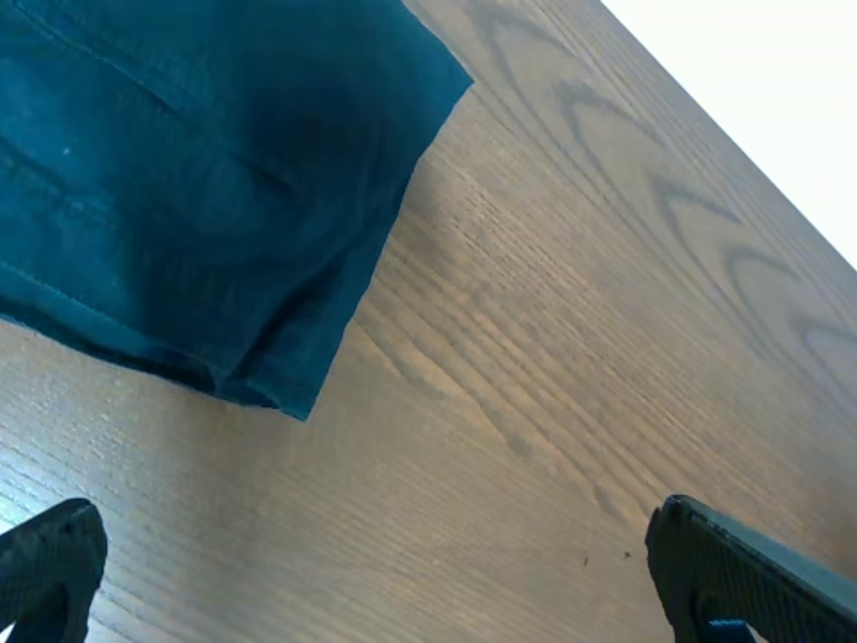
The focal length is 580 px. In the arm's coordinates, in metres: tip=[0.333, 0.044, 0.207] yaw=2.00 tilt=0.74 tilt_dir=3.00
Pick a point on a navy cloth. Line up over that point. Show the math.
Navy cloth: pixel (122, 163)
Spot straight below the gripper: (182, 447)
Gap right in the image ≈ -0.038 m
Gap up in the image ≈ 0.124 m
Image right, in the arm's axes = (cos(yaw), sin(yaw)) = (cos(2.00), sin(2.00)) = (-0.416, 0.909)
Image up, in the arm's axes = (-sin(yaw), cos(yaw)) = (-0.909, -0.416)
Move = gap right × image right + gap up × image up = -0.038 × (-0.416, 0.909) + 0.124 × (-0.909, -0.416) = (-0.097, -0.086) m
New position = tip + move = (0.333, 0.044) + (-0.097, -0.086) = (0.236, -0.042) m
Length of the move = √((-0.097)² + (-0.086)²) = 0.130 m
Lined up before moving (within 0.02 m)? 0.130 ≥ 0.02, so no
